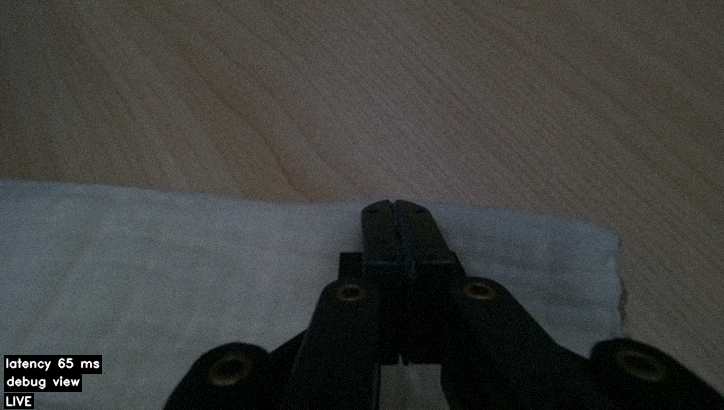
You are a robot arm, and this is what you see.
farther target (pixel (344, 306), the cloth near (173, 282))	the cloth near (173, 282)
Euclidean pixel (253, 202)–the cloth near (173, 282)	3.5 cm
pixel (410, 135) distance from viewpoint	13.6 cm
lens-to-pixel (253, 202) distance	12.7 cm
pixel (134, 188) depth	13.0 cm
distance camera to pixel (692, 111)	13.8 cm
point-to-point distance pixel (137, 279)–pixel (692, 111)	20.4 cm
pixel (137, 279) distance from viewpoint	11.7 cm
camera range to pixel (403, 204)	9.7 cm
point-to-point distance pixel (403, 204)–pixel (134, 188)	9.7 cm
